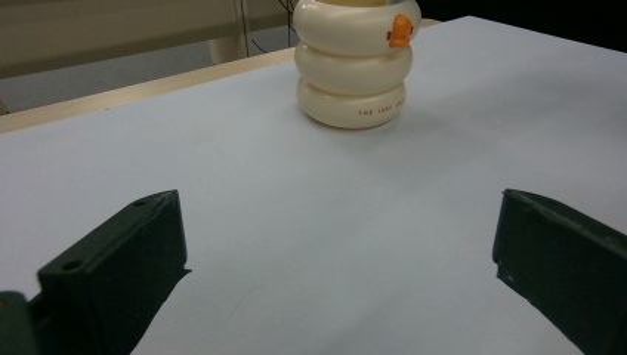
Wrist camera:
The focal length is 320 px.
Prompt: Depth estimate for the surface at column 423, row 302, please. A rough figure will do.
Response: ~167 mm

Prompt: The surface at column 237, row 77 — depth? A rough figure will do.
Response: ~381 mm

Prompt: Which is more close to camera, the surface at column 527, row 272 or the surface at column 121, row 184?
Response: the surface at column 527, row 272

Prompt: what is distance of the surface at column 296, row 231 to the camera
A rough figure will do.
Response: ~203 mm

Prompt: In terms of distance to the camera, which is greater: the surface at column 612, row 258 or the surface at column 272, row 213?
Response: the surface at column 272, row 213

